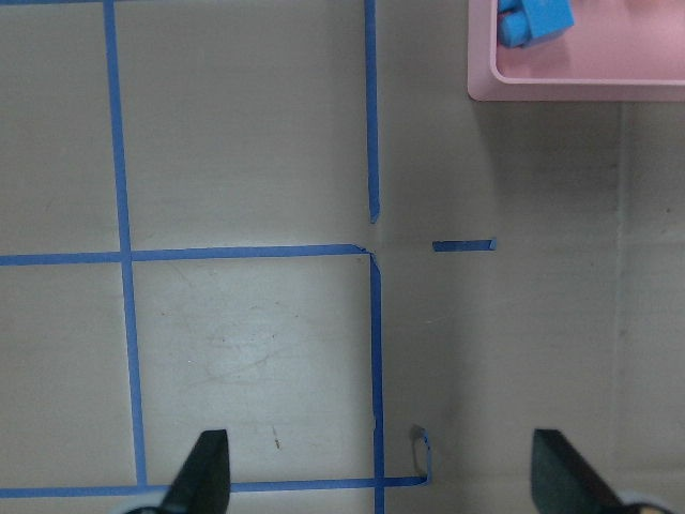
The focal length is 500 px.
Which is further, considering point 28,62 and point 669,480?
point 669,480

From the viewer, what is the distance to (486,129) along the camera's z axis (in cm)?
47.0

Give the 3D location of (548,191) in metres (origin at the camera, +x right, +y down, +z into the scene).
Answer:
(0.195, -0.065, 0.477)

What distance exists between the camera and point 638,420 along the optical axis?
1.643 feet

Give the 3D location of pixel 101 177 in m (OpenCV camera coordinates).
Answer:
(-0.231, -0.078, 0.470)

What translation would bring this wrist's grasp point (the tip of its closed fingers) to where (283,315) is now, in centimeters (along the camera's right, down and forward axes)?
(-7.3, -0.2, 32.5)

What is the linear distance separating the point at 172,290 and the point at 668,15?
1.754 ft

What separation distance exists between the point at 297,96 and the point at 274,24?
6.8 cm

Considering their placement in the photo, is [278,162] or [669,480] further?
[669,480]

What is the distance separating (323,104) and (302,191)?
83 millimetres

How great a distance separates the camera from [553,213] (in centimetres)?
47.9

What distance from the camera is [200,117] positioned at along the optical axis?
1.528 feet

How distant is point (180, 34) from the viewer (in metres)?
0.46

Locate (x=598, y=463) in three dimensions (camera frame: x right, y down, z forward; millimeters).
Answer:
(258, 208, 505)

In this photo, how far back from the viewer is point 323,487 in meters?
0.50

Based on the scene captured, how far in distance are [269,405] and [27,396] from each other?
0.24 metres

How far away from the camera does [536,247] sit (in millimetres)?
482

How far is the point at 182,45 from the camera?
459mm

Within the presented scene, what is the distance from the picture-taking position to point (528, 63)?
462 millimetres

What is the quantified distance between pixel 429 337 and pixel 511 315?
0.08 m

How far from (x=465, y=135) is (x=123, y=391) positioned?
415 millimetres

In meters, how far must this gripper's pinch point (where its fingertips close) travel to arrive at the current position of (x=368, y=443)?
0.36

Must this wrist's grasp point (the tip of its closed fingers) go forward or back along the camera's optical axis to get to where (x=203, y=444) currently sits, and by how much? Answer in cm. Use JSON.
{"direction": "back", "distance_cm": 2.6}

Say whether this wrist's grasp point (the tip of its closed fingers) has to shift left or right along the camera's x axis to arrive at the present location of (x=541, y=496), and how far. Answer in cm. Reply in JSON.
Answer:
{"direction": "right", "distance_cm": 4.2}
